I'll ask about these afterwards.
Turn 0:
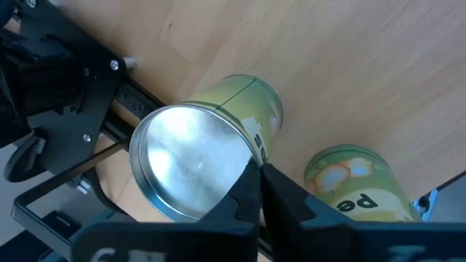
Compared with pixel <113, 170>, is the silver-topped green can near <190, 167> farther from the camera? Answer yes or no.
no
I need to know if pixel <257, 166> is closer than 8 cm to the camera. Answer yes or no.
no
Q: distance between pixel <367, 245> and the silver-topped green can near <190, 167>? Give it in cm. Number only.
11.3
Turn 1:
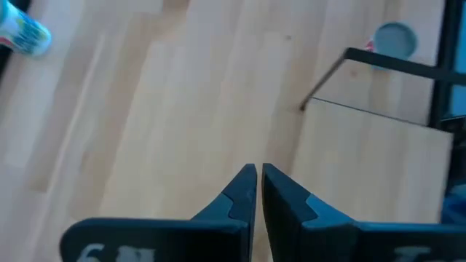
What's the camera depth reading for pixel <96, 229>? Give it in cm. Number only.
3.5
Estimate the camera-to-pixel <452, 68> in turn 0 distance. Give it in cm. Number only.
15.1
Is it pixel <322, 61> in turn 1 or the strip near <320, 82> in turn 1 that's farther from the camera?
pixel <322, 61> in turn 1
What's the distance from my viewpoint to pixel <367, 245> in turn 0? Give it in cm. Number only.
3.5
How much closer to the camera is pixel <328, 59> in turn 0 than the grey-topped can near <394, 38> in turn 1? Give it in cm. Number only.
19.4
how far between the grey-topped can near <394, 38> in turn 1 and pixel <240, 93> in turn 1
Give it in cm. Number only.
25.5
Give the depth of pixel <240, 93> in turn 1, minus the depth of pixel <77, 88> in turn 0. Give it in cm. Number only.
12.3
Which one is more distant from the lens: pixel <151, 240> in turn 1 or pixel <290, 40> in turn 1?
pixel <290, 40> in turn 1
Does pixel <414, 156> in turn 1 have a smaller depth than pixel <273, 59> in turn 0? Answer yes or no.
no
